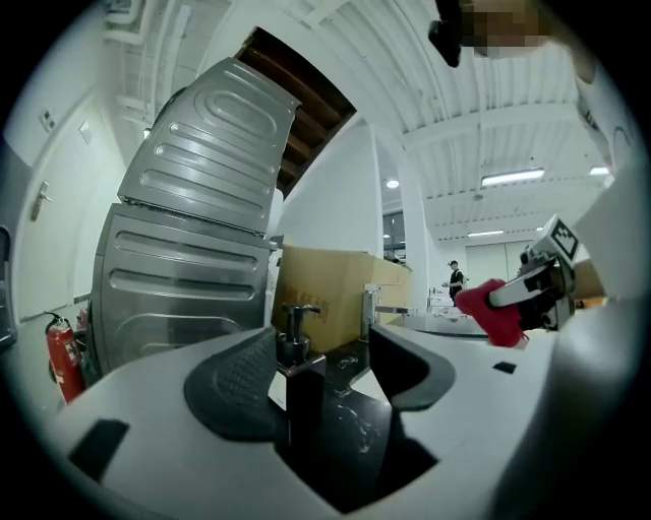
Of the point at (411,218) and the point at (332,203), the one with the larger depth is the point at (411,218).
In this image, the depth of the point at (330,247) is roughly 1.38 m.
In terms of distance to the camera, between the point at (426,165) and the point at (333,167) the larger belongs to the point at (426,165).
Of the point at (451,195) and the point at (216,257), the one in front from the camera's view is the point at (216,257).
